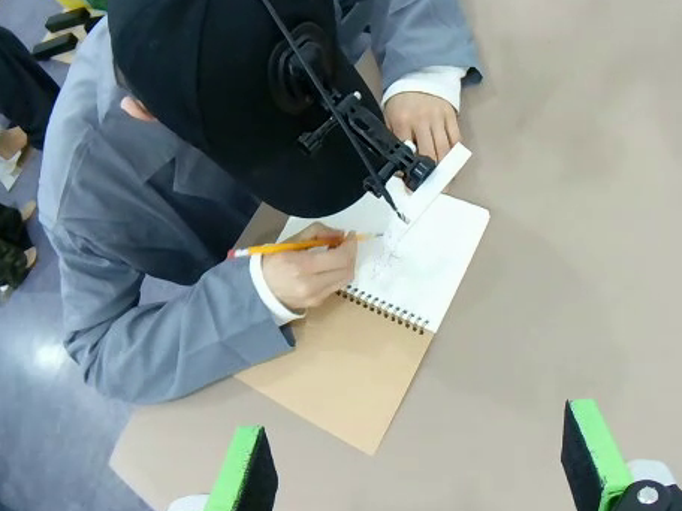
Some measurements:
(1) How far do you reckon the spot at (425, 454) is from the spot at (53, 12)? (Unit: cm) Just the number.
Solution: 304.9
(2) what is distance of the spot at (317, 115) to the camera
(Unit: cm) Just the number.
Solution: 39.0
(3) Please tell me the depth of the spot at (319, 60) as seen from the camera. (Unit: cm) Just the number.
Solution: 35.4
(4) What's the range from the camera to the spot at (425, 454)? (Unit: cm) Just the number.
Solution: 50.9
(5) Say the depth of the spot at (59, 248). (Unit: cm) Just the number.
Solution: 54.2
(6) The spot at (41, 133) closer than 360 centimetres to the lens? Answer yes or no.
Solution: yes
